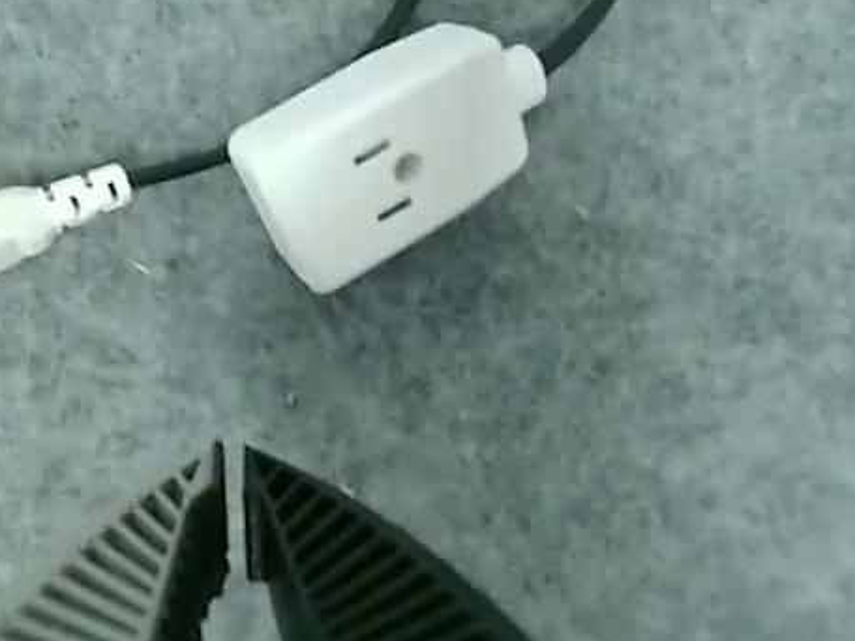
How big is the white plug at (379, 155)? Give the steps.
Real size ≈ 5.8 cm
Edges: (263, 222), (540, 64)
Apparent size = √((540 - 263)² + (222 - 64)²) = 319 px
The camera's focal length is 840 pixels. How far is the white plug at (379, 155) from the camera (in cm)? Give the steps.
Depth = focal length × real size / apparent size = 840 × 5.8 / 319 = 15.3 cm
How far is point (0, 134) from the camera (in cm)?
16.4
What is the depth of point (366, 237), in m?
0.149
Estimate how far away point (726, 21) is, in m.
0.176
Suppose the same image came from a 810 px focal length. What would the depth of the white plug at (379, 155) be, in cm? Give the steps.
Depth = focal length × real size / apparent size = 810 × 5.8 / 319 = 14.7 cm
